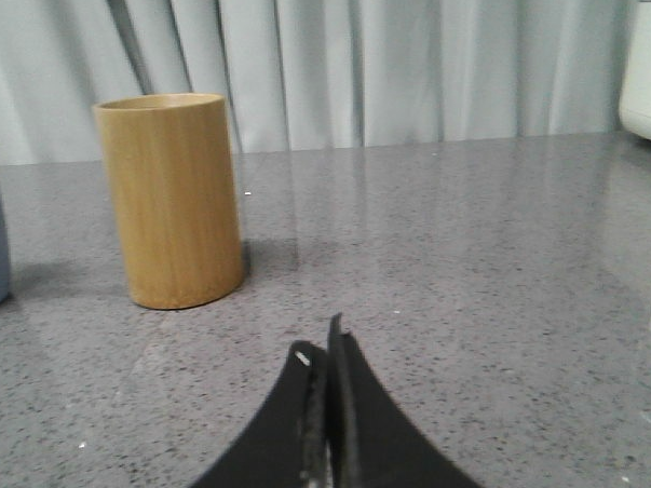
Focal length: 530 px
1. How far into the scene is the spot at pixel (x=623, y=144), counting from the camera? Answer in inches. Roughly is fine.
~26 inches
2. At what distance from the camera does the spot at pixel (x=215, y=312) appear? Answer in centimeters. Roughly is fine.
~34 centimeters
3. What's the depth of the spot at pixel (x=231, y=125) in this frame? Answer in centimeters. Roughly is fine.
~76 centimeters
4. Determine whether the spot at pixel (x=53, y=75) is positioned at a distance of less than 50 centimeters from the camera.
no
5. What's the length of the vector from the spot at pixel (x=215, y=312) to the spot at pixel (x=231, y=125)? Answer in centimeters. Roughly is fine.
~47 centimeters
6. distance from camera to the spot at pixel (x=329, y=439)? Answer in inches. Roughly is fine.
~4 inches
